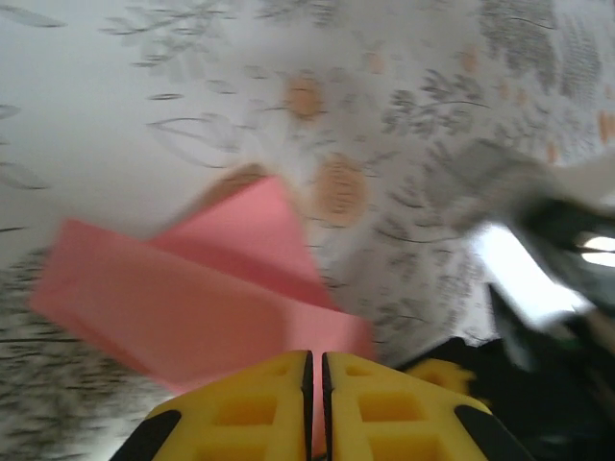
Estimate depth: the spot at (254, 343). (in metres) The spot at (254, 343) sits 0.116 m from the camera.
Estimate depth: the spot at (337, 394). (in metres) The spot at (337, 394) sits 0.068 m from the camera.
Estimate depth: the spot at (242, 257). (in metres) The spot at (242, 257) sits 0.119 m from the camera.
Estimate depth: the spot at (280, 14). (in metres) The spot at (280, 14) sits 0.135 m from the camera.
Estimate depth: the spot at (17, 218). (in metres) The spot at (17, 218) sits 0.085 m from the camera.
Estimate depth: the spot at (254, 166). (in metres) The spot at (254, 166) sits 0.125 m from the camera.
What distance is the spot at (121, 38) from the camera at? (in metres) The depth of the spot at (121, 38) is 0.101 m.
